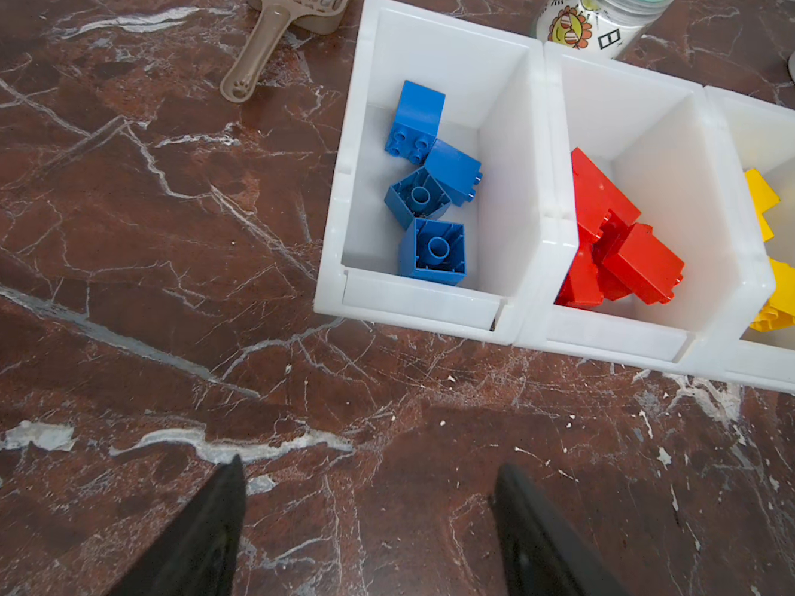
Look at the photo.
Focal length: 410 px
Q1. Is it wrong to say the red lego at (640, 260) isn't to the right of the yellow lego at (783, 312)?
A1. no

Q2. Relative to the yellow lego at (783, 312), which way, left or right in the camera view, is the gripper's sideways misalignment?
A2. left

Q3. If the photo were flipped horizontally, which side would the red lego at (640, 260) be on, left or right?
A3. left

